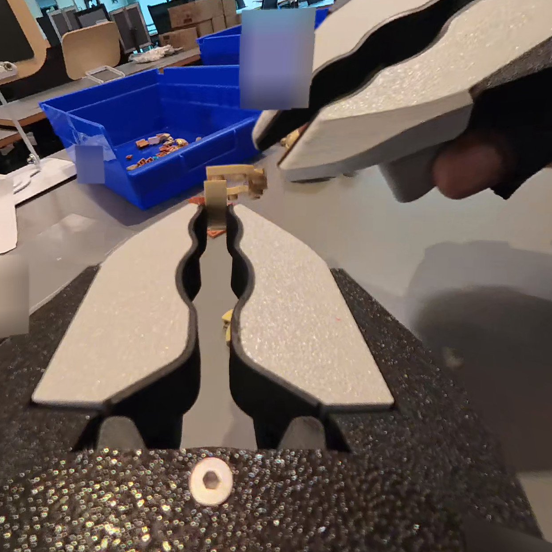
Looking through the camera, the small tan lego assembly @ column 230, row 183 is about 130 millimeters away.
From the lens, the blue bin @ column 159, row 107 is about 587 millimeters away.
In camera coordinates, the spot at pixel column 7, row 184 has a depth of 416 millimeters.
